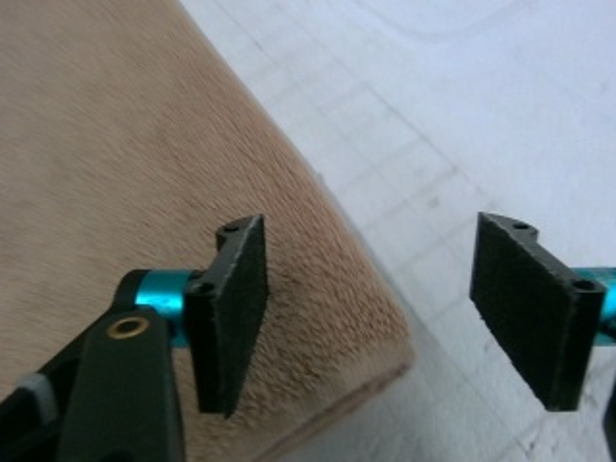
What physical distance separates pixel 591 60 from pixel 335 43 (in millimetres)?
110

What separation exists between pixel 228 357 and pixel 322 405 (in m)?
0.03

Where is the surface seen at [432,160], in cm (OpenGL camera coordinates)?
(4.8, 2.7, -15.9)

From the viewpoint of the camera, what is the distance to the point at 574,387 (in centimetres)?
6.9

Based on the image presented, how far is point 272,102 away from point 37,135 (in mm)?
105

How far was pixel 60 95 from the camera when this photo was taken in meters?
0.20

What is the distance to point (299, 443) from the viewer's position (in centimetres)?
9.8

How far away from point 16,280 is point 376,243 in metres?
0.13

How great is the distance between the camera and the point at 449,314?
13.1 cm

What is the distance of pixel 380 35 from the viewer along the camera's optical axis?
0.19 m

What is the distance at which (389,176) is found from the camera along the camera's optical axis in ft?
0.52

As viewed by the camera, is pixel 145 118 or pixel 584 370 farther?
pixel 145 118

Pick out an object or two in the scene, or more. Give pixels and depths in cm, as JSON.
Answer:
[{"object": "towel", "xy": [112, 174], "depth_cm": 16.9}]

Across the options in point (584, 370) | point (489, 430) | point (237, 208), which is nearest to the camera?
point (584, 370)

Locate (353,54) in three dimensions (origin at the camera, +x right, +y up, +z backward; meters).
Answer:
(0.021, 0.080, -0.189)

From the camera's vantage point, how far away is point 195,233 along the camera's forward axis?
140mm

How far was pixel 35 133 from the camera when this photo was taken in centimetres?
19.0

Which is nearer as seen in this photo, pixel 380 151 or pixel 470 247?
pixel 470 247
